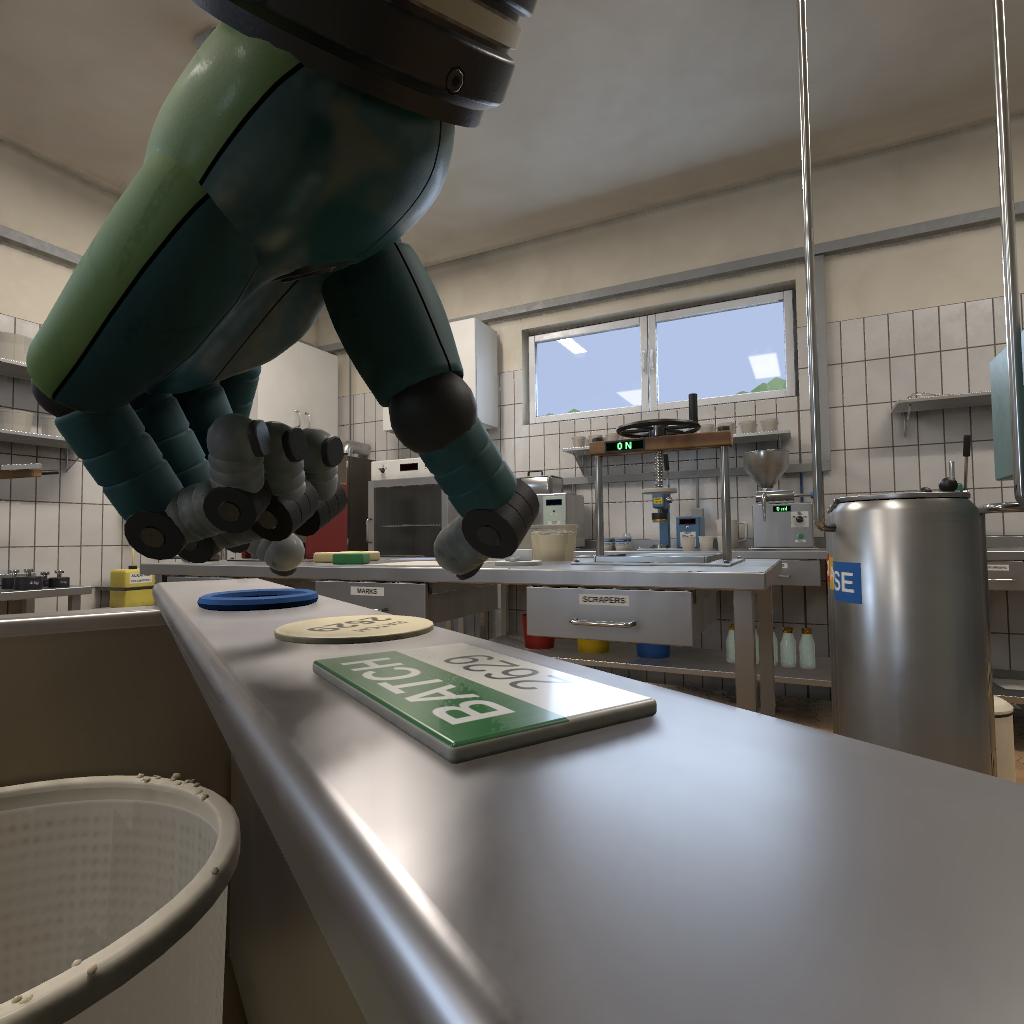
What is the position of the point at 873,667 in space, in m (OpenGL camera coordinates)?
(0.687, -0.295, -1.132)

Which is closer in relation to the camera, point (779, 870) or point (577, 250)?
point (779, 870)

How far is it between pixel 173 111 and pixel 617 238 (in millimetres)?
4386

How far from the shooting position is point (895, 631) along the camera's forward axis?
110.5 centimetres

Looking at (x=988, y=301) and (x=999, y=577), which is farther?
(x=988, y=301)

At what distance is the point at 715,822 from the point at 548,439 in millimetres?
4183

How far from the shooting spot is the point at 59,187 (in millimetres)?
3431

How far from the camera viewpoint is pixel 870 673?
1136mm

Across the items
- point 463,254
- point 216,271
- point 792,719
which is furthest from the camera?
point 463,254

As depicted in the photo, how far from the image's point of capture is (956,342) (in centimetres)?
316.5

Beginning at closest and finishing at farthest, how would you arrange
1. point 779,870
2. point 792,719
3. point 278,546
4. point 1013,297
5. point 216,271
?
point 779,870 < point 216,271 < point 278,546 < point 1013,297 < point 792,719

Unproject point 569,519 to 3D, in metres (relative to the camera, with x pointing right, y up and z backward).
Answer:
(0.362, -0.047, -3.751)

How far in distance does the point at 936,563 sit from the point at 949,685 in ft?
0.719

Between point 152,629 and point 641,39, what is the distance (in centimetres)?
316.7

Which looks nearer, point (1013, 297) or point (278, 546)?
point (278, 546)

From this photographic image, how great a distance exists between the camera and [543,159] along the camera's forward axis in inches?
134.25

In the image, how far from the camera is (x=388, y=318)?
0.142 m

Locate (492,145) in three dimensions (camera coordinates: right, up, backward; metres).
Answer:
(-0.107, 2.020, -3.283)

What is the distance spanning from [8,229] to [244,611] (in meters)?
4.147

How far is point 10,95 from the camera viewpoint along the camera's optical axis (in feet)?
9.440

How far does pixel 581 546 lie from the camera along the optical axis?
3935mm

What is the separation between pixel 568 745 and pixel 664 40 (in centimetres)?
333.7

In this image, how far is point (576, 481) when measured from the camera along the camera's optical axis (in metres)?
4.062
